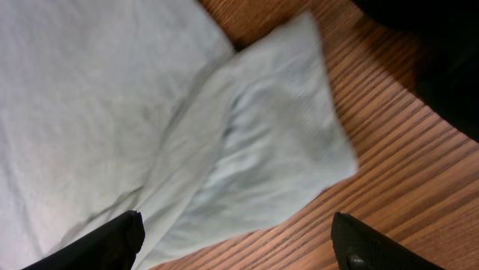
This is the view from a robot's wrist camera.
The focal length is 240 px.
### Q: lateral offset of the cloth located at (x=162, y=131) from the end effector's fingertips. In inches, please. Answer in JSON. Use signs: + is right.
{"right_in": -2.3}

### Along the approach direction, how far must the gripper still advance to reach the cloth located at (x=162, y=131) in inches? Answer in JSON.
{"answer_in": 3.7}

